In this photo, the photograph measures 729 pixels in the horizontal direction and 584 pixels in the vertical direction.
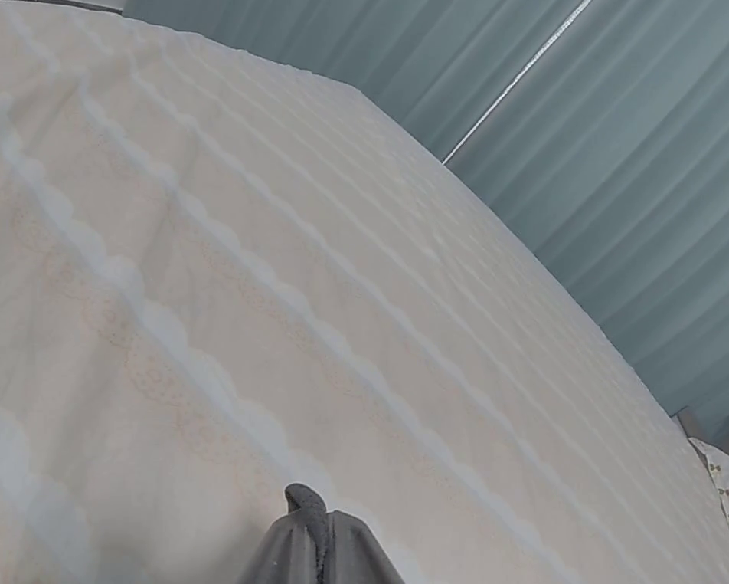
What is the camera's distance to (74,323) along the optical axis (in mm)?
120

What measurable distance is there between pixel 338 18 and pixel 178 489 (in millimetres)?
1521

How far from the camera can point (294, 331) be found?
7.82 inches

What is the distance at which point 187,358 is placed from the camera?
145 millimetres

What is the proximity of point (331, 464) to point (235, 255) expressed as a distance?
12.0 cm

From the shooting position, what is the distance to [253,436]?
0.141m

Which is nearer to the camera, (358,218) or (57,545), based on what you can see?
(57,545)

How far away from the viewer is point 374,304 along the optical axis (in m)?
0.271

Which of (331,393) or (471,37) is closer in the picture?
(331,393)

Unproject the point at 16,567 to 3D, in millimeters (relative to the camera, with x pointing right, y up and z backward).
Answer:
(-87, -70, -63)

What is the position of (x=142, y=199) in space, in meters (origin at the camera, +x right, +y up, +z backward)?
(-0.116, 0.051, -0.189)

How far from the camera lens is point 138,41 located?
0.344 m

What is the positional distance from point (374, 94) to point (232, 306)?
4.295ft

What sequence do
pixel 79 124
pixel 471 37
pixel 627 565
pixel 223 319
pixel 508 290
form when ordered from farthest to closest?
pixel 471 37 → pixel 508 290 → pixel 627 565 → pixel 79 124 → pixel 223 319

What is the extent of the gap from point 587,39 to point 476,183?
1.904 ft

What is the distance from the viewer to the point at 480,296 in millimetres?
441

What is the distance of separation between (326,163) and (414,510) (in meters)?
0.349

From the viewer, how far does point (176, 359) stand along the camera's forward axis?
14.1cm

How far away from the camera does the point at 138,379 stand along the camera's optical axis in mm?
124

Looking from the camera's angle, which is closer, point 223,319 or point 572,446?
point 223,319

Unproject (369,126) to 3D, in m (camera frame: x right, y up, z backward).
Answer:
(0.014, 0.323, -0.749)

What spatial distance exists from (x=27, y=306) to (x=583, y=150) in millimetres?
1385

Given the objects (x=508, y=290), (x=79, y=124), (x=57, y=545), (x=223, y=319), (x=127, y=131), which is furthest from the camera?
(x=508, y=290)
